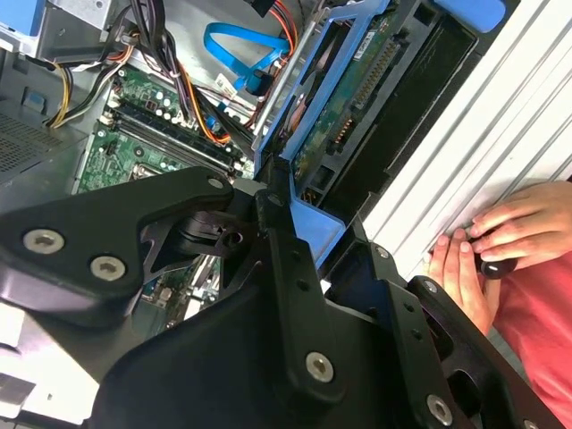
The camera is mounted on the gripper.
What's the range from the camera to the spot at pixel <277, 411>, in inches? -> 2.5in
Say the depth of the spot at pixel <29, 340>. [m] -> 0.063m
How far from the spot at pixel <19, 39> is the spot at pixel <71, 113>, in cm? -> 16.2cm
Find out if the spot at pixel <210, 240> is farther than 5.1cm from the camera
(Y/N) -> Y
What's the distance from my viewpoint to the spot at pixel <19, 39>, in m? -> 0.222m
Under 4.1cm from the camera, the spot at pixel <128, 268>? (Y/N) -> N
